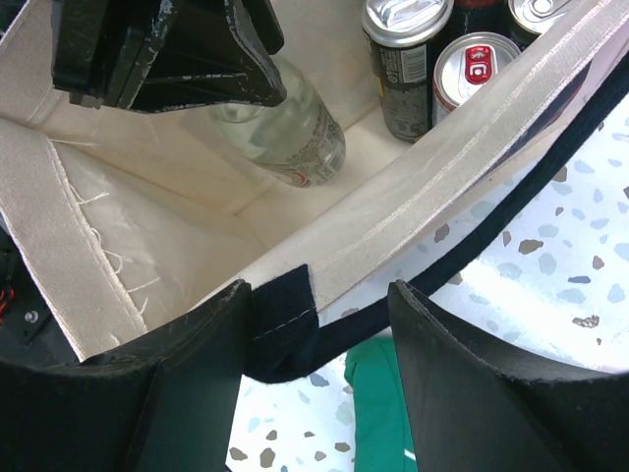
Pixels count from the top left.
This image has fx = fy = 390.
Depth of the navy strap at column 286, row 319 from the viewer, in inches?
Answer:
5.4 in
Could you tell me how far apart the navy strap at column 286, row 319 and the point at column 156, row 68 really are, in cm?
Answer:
11.0 cm
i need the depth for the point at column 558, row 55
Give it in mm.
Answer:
129 mm
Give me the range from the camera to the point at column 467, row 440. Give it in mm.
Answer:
70 mm
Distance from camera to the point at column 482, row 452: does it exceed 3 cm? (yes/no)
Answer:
Yes
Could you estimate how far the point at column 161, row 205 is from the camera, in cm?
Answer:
25.3 cm
